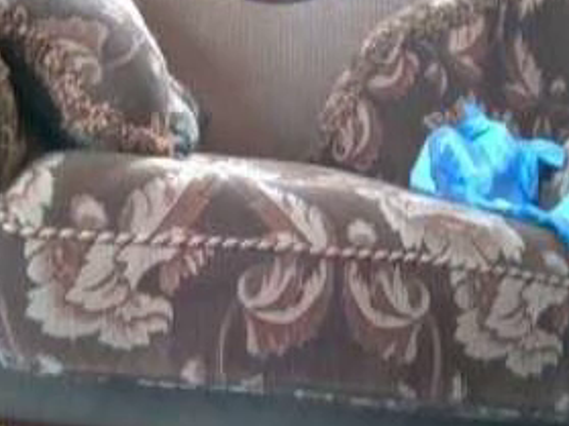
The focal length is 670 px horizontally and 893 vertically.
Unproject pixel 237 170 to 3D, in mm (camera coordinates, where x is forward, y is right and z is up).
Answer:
(1011, -73, 48)

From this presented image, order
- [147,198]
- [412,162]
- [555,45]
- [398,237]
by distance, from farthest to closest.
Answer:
1. [555,45]
2. [412,162]
3. [398,237]
4. [147,198]

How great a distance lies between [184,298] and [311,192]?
0.768 feet

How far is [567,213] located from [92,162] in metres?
0.967

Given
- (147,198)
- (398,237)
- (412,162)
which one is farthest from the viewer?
(412,162)

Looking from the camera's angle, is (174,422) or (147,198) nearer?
(147,198)

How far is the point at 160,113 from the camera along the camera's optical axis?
1.060m

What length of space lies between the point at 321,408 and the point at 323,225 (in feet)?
0.742

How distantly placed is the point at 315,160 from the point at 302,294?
0.694 meters

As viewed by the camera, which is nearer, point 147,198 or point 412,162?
point 147,198

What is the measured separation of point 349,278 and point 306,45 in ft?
3.045

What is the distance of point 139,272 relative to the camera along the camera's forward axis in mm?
873

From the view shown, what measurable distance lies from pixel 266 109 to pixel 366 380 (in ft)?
2.820

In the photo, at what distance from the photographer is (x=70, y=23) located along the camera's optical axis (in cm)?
98.0

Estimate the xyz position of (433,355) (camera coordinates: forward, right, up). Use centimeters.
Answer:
(97.8, 21.7, -15.8)

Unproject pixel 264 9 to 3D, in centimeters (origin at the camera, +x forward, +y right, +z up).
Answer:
(177.3, -5.7, 39.7)

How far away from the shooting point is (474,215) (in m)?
1.101

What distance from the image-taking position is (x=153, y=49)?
1098mm

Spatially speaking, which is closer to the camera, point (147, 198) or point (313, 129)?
point (147, 198)

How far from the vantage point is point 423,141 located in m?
1.553

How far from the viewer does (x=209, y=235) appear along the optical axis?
904mm

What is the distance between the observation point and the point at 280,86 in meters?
1.735

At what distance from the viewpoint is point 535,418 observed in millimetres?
1029
